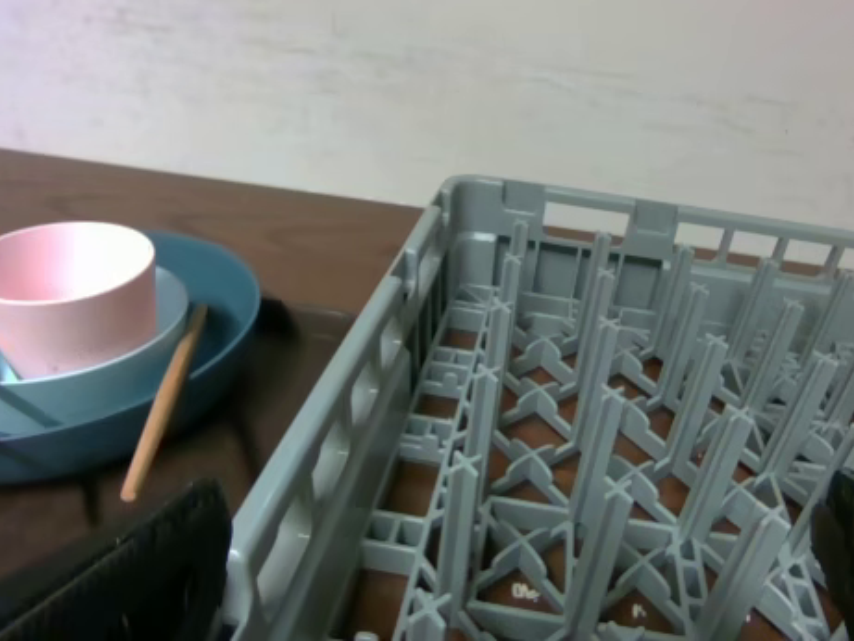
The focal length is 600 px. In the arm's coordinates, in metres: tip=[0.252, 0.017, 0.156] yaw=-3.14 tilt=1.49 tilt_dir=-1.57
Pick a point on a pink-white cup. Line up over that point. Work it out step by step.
Pink-white cup: at (60, 280)
Going straight down, the gripper lands: below the picture
Offset right in the picture ≈ -0.224 m
Offset up in the picture ≈ 0.199 m
Picture right, in the arm's axes = (cos(yaw), sin(yaw)) = (cos(-3.14), sin(-3.14)) = (-1.000, -0.002)
Picture up, in the arm's axes = (-sin(yaw), cos(yaw)) = (0.002, -1.000)
Move = offset right × picture right + offset up × picture up = -0.224 × (-1.000, -0.002) + 0.199 × (0.002, -1.000) = (0.224, -0.199) m
Goal = tip + move = (0.252, 0.017) + (0.224, -0.199) = (0.476, -0.182) m
Distance to move = √(0.224² + (-0.199)²) = 0.300 m
Lined up before moving (within 0.02 m)? 0.300 ≥ 0.02, so no
